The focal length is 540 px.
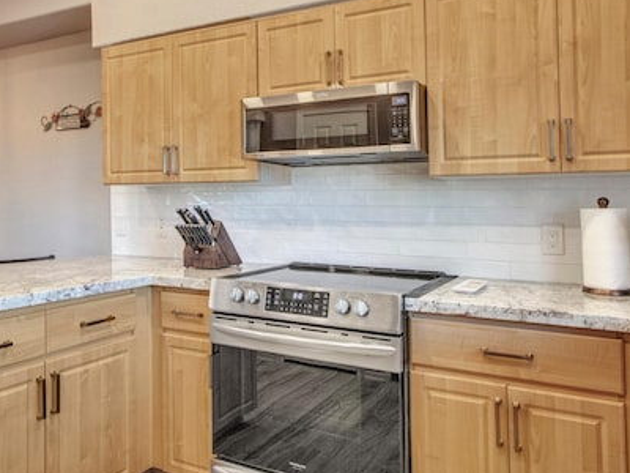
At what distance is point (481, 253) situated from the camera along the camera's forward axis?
234cm

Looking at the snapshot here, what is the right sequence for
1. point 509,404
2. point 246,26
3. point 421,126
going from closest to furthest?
point 509,404 < point 421,126 < point 246,26

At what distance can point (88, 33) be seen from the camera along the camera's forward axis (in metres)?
3.50

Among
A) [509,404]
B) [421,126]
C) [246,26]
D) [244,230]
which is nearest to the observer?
[509,404]

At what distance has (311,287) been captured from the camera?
200cm

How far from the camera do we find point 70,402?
207 cm

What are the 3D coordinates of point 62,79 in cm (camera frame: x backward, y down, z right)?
(-364, -109, -176)

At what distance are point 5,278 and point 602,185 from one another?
8.02 ft

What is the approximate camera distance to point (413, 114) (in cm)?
201

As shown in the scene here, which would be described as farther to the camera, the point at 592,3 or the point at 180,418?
the point at 180,418

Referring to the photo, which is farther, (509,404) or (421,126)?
(421,126)

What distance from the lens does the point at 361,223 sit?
8.49 ft

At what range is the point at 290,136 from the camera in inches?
89.3

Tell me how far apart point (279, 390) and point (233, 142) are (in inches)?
44.9

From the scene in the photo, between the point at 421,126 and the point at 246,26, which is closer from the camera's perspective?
the point at 421,126

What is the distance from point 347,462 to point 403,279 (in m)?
0.73

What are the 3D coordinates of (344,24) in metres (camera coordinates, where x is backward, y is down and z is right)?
(-2.24, -0.90, 0.12)

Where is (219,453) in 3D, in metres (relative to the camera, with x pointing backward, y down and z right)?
(-2.22, 0.87, -0.39)

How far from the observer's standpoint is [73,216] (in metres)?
3.67

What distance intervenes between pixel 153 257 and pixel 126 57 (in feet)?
3.74

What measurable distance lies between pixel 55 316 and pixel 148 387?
607mm

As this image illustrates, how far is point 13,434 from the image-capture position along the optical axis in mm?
1862

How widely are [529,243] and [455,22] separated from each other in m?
0.94
